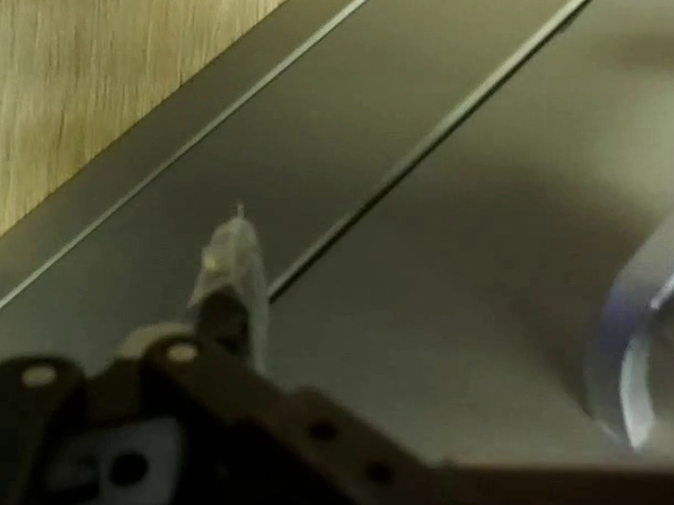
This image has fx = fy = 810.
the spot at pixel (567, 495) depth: 9.4 centimetres.
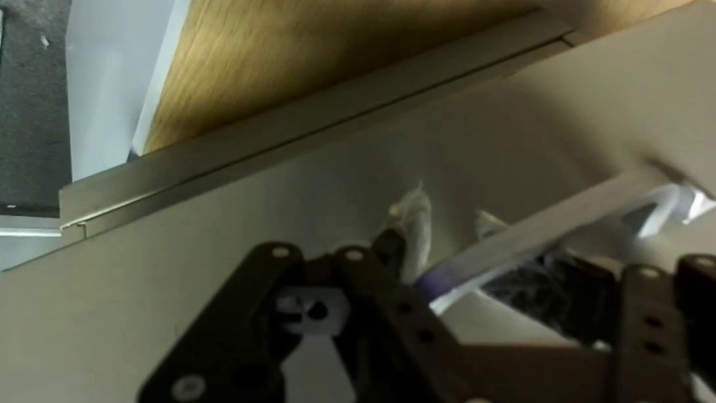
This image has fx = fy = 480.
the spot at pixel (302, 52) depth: 31.8 centimetres.
